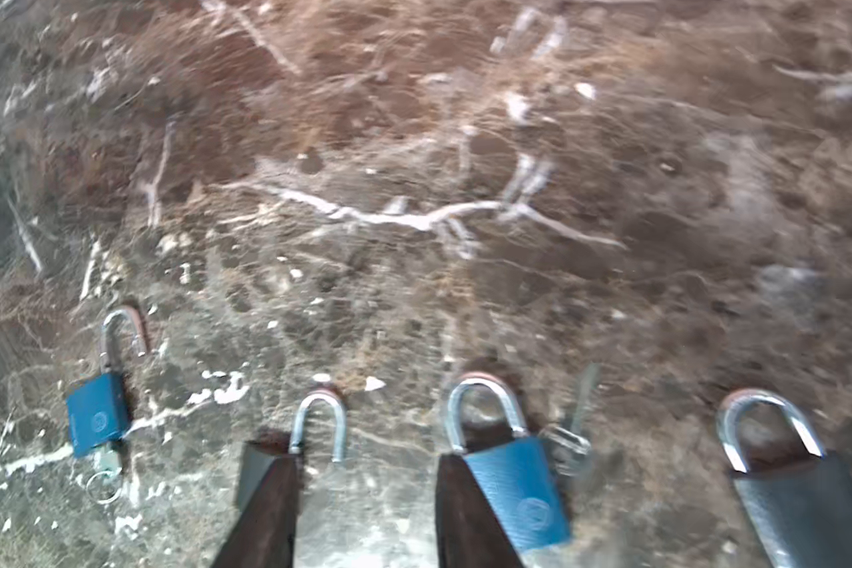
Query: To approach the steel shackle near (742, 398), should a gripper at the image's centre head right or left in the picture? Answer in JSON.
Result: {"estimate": "right"}
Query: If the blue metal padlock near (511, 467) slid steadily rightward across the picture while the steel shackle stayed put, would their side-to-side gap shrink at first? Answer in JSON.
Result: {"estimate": "yes"}
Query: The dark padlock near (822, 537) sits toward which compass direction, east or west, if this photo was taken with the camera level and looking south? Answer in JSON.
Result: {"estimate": "west"}
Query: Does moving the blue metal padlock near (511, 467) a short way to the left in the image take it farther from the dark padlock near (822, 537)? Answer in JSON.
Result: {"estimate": "yes"}
